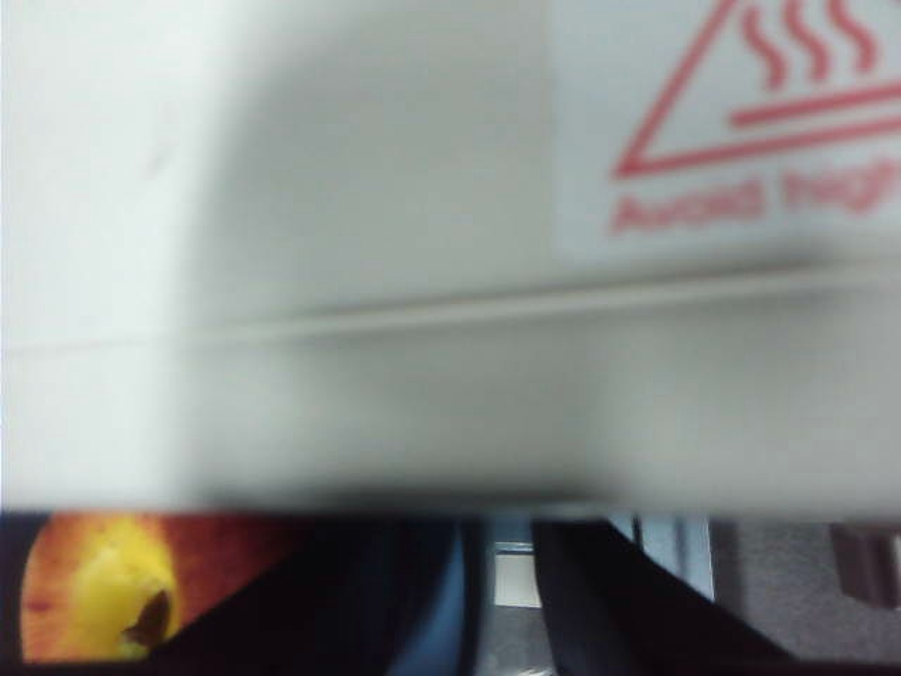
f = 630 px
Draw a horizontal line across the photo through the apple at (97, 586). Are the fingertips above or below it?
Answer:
The fingertips appear above the apple at (97, 586) in the photo.
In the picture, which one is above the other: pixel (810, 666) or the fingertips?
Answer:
In the picture, the fingertips are above pixel (810, 666).
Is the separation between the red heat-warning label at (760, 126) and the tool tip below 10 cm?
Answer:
Yes
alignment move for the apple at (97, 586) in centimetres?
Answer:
Relative to where the gripper currently aims, the apple at (97, 586) lies 6.4 cm to the left and 0.8 cm down.
